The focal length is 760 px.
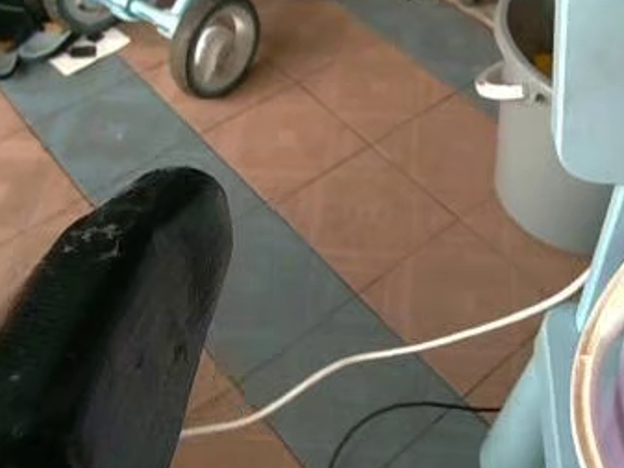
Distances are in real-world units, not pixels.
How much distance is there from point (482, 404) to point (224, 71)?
2.086ft

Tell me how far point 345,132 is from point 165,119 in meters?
0.282

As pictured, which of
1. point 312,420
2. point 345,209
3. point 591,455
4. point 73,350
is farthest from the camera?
point 345,209

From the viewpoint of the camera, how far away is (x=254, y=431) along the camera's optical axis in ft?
2.974

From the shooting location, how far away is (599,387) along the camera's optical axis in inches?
15.94

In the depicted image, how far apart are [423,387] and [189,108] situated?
581 millimetres

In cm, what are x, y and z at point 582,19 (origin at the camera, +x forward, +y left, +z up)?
(40.7, -15.5, 12.3)

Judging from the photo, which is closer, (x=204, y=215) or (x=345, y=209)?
(x=204, y=215)

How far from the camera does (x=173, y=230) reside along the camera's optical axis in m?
0.082

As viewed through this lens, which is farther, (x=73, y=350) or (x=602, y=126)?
(x=602, y=126)

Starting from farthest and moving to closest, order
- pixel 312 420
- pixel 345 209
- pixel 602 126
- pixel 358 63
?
pixel 358 63 → pixel 345 209 → pixel 312 420 → pixel 602 126

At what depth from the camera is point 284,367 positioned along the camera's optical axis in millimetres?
947

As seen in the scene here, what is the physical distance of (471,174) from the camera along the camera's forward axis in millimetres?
1100

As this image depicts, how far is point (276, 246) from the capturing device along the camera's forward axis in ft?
3.433

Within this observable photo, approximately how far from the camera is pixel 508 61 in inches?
33.56

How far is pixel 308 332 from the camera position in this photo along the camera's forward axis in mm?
972

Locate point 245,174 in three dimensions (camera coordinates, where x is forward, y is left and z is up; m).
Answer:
(1.122, 0.095, 0.088)

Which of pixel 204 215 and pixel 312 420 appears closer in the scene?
pixel 204 215

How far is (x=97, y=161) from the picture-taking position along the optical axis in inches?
45.24

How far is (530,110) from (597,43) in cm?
46.8

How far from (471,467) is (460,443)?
30mm

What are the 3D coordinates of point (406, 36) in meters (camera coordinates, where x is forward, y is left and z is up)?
(1.288, -0.166, 0.348)

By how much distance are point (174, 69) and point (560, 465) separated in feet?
2.645
